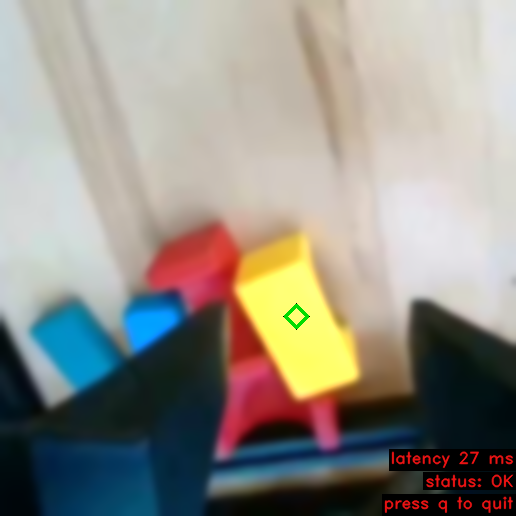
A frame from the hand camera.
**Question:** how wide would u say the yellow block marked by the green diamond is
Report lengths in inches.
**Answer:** approx. 1.2 inches

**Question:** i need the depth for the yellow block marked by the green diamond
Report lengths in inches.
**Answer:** approx. 7.6 inches

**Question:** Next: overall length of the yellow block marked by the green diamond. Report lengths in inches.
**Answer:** approx. 2.6 inches

